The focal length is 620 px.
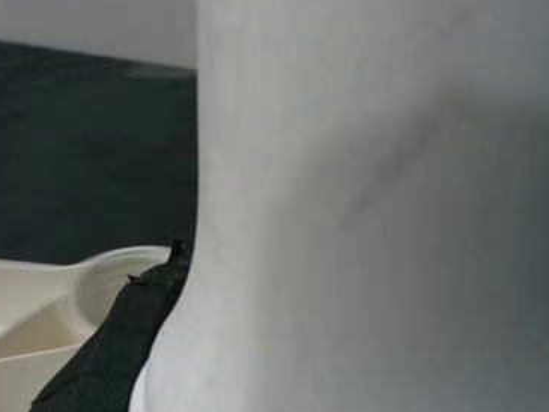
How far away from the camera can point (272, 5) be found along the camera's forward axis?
0.193ft

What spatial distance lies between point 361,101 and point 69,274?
0.207 metres

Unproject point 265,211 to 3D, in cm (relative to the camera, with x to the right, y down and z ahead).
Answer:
(-0.1, 0.1, 6.2)

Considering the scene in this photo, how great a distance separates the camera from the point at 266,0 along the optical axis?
0.195 ft

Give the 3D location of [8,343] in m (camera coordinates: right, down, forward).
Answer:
(-0.094, 0.049, 0.226)

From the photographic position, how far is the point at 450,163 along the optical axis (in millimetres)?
53

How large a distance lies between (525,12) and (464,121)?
10 millimetres

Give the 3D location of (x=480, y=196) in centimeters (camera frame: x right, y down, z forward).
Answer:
(1.8, -0.1, 5.4)

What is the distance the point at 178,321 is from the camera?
0.071 metres

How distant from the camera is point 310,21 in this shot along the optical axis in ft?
0.183

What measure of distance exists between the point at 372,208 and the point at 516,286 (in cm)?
1.6

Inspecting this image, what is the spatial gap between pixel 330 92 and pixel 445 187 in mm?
14

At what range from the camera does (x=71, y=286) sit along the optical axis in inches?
9.34

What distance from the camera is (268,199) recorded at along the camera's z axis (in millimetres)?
62

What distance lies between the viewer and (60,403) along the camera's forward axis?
68 millimetres

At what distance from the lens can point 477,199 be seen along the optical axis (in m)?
0.054
